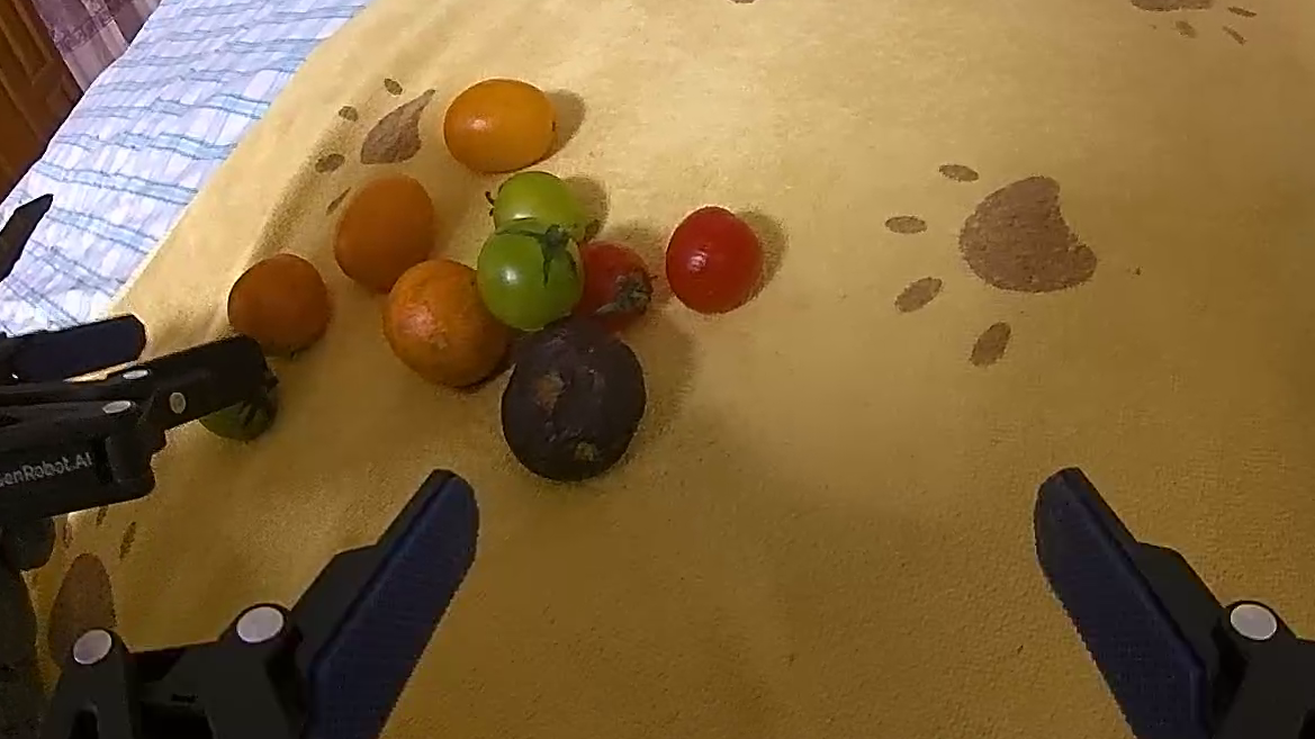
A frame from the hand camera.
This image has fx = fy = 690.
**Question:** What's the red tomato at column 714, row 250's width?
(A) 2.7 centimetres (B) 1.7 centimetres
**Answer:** A

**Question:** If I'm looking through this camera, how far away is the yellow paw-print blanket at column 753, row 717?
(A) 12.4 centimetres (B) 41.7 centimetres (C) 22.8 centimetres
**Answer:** A

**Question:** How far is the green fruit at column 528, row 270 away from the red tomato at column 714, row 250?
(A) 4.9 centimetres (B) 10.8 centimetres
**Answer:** A

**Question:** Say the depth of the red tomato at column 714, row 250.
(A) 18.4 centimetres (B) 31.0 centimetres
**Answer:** A

